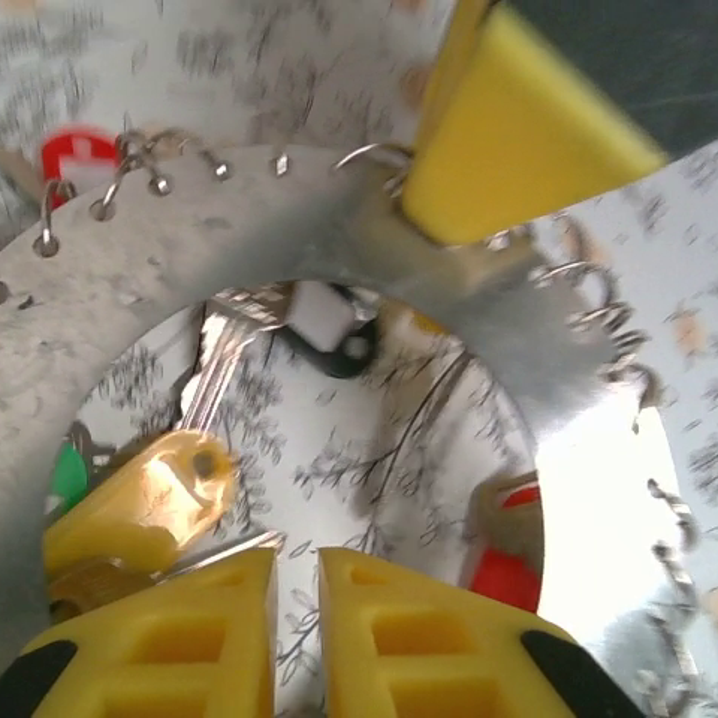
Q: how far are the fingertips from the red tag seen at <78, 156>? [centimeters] About 11.8 cm.
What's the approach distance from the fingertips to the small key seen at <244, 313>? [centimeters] About 6.6 cm.
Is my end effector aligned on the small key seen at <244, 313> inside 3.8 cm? Yes.
